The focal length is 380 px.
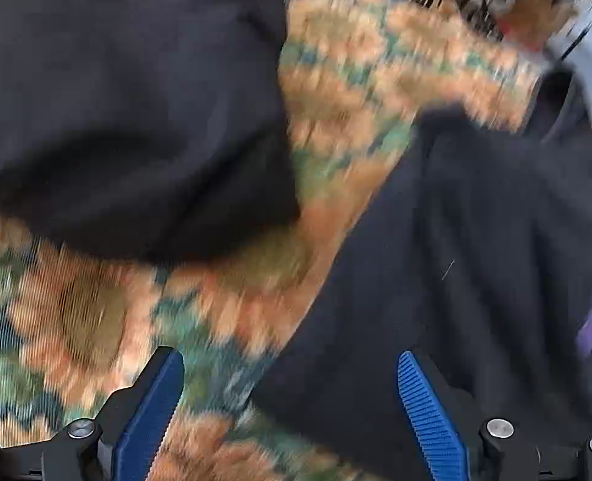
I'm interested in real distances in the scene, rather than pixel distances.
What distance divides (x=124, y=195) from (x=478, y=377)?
17.9 cm

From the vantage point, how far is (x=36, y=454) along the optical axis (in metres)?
0.059

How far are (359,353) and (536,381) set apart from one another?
0.336 feet

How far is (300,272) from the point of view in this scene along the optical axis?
0.178 m

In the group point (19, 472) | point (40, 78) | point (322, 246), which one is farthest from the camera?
point (322, 246)

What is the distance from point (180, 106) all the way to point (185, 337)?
9.9cm

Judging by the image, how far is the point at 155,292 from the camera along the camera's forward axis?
16.0 centimetres

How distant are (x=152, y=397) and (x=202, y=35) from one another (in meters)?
0.157

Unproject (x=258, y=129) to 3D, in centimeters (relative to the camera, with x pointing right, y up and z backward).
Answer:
(-1.6, 4.8, -15.6)

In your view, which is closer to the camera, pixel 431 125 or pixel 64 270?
pixel 64 270

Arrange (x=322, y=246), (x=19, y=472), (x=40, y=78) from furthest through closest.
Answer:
1. (x=322, y=246)
2. (x=40, y=78)
3. (x=19, y=472)

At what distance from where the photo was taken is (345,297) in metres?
0.173

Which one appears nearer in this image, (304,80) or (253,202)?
(253,202)

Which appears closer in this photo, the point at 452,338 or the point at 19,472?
the point at 19,472

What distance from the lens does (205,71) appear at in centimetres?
15.2

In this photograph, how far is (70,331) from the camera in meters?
0.146

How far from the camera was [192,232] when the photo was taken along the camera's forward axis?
0.157m

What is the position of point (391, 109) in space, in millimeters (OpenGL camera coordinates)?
(64, 88, -236)

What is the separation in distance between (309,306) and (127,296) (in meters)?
0.085

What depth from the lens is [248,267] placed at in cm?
17.3

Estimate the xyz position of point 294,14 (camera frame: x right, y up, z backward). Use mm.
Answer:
(0, 175, -253)

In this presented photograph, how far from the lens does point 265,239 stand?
18.1 cm

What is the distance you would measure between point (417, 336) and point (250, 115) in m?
0.127
